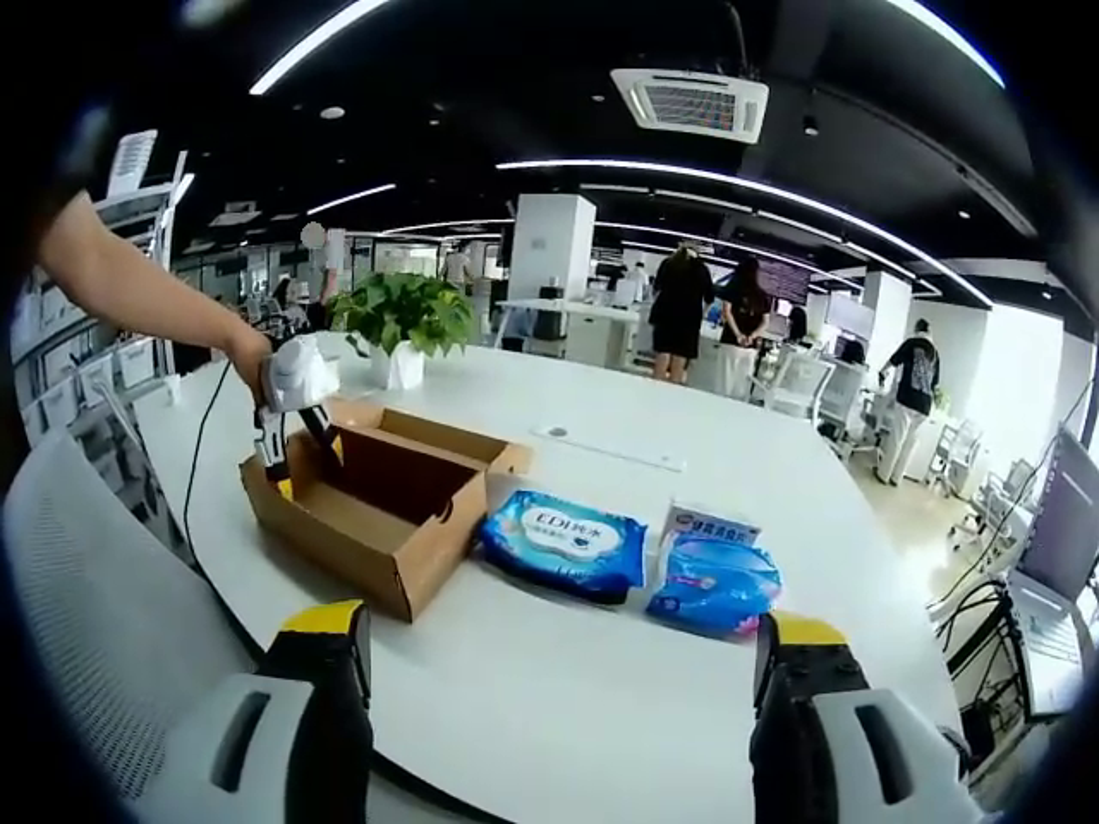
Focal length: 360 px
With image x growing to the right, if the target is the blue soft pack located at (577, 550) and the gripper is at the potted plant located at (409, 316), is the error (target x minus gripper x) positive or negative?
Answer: Positive.
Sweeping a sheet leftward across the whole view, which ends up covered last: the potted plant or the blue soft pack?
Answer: The potted plant.
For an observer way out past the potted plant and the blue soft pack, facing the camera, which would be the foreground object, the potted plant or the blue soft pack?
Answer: The potted plant.
